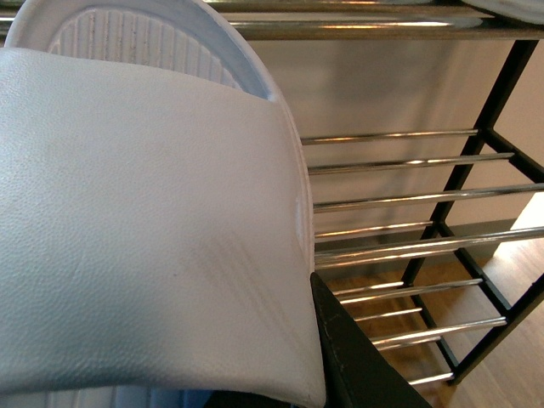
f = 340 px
1. which is deeper the spot at pixel [17, 76] or the spot at pixel [178, 30]
Looks like the spot at pixel [178, 30].
2. Tell me how far into the scene the spot at pixel [289, 269] sits, measured from the camera. In inches, please.
Estimated at 2.9 inches.
3. What distance separates the spot at pixel [224, 104] from the camera? In inches, please.
Looks like 3.2 inches.
4. Guess how far the spot at pixel [26, 79] is from the lens. In inches, please.
The spot at pixel [26, 79] sits about 2.7 inches away.
5. Let me know the depth of the spot at pixel [28, 19]. In inches, please.
3.8 inches, roughly.
6. Measure how far the spot at pixel [289, 269] and the spot at pixel [178, 30] are from each other. In inches, please.
Approximately 3.4 inches.
7. Estimate depth: the spot at pixel [269, 200]. In inches, please.
2.9 inches from the camera.
